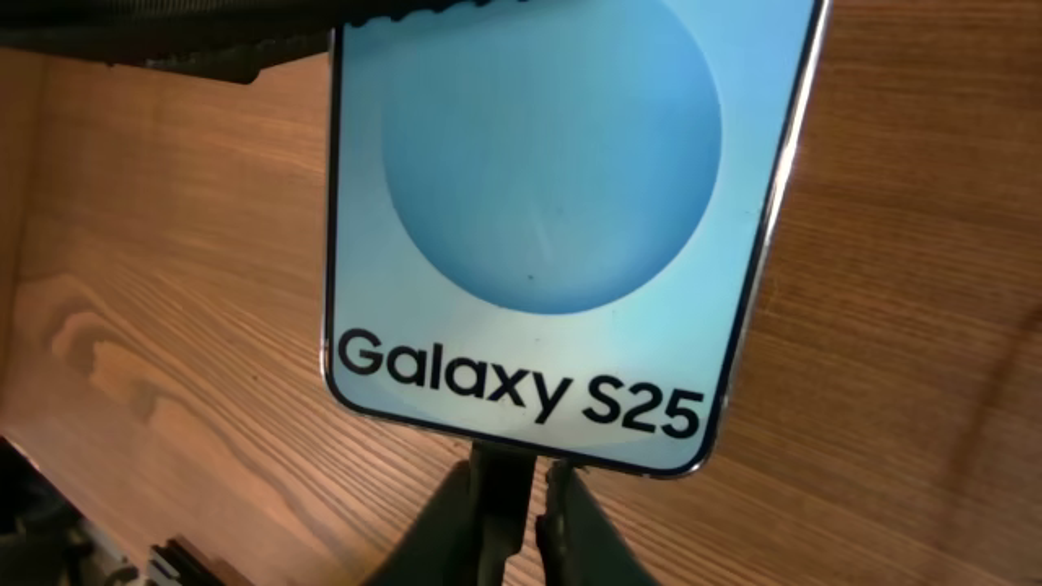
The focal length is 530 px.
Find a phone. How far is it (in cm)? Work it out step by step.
Position in the image: (562, 132)
Edges: (328, 224), (769, 239)
Size in pixels = √((769 - 328)² + (239 - 224)²) = 441 px
Actual size ≈ 6.7 cm
Depth = focal length × actual size / size in pixels = 530 × 6.7 / 441 = 8.1 cm
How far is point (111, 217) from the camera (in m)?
0.546
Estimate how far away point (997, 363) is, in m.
0.210
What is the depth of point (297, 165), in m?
0.411
